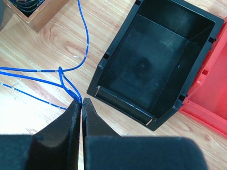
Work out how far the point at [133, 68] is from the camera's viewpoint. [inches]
Around 13.5 in
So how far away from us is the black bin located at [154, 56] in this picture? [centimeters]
Around 34.6 cm
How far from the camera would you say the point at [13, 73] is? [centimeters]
Around 32.9 cm
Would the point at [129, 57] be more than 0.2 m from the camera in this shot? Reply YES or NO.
YES
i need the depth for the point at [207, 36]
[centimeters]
Around 28.0 cm
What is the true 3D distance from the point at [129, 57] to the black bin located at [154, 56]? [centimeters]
Around 4.3 cm
